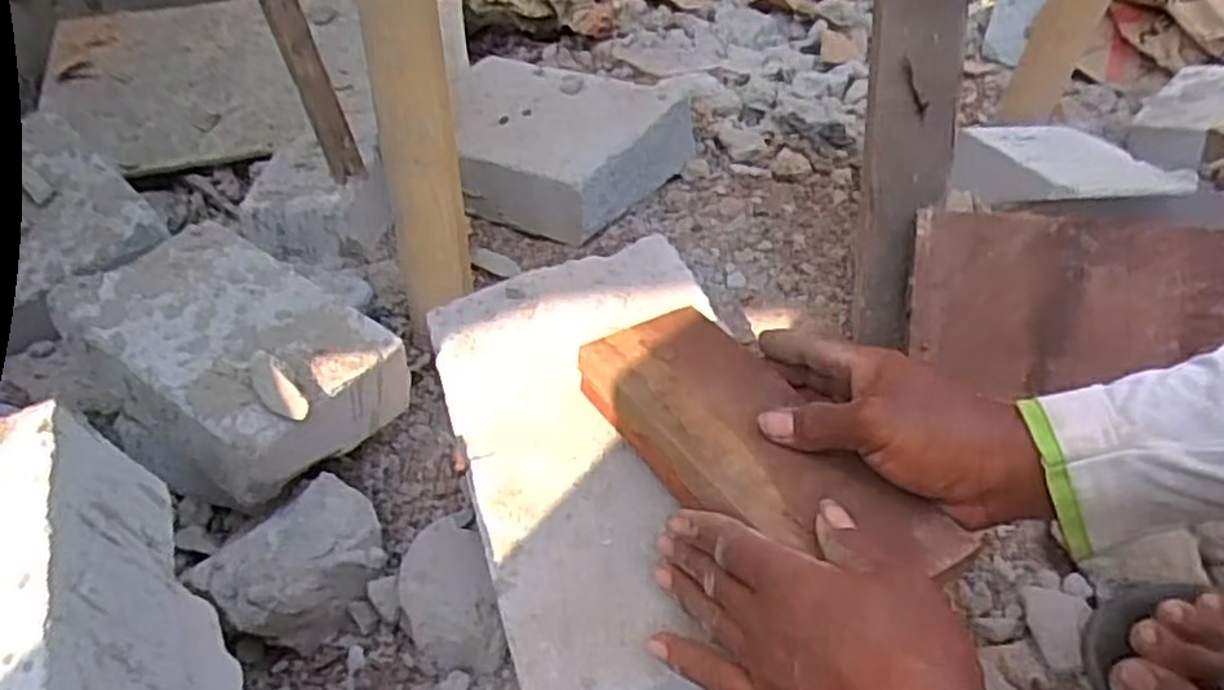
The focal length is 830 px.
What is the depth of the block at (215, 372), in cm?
56.8
